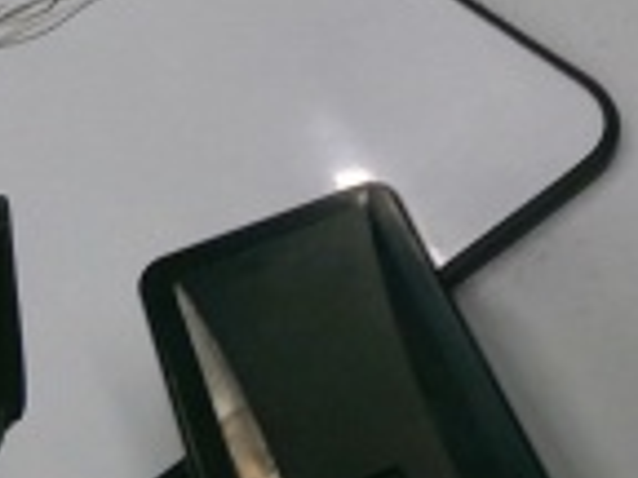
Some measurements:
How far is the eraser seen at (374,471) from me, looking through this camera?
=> approximately 14.5cm
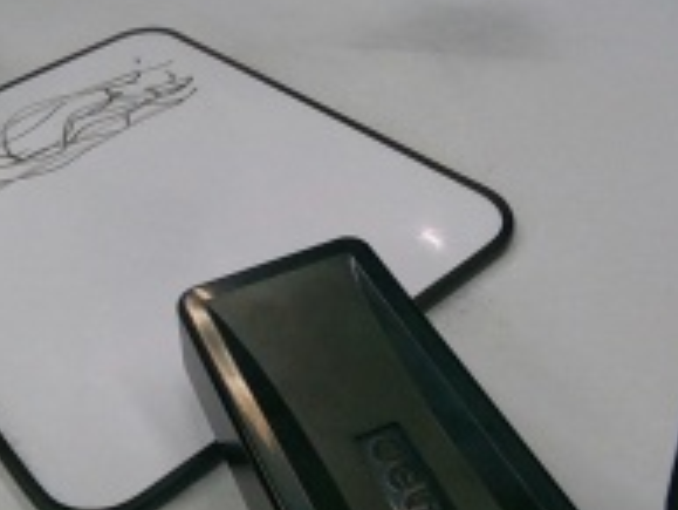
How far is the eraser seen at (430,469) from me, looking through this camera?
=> approximately 14.2cm
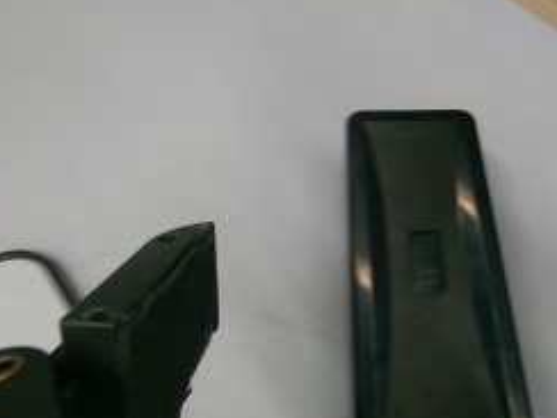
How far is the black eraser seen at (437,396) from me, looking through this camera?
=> approximately 13.3cm
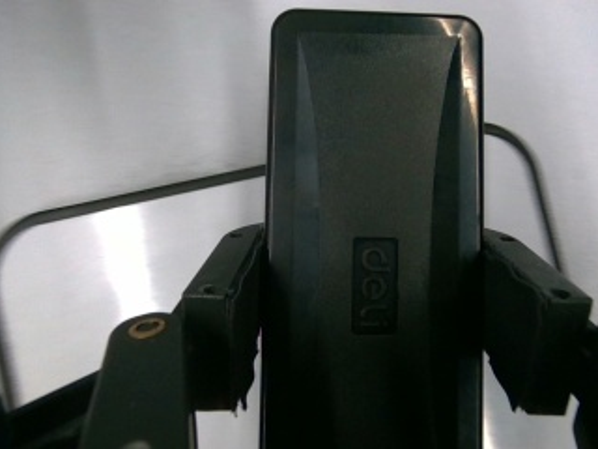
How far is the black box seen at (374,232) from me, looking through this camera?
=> approximately 7.8cm
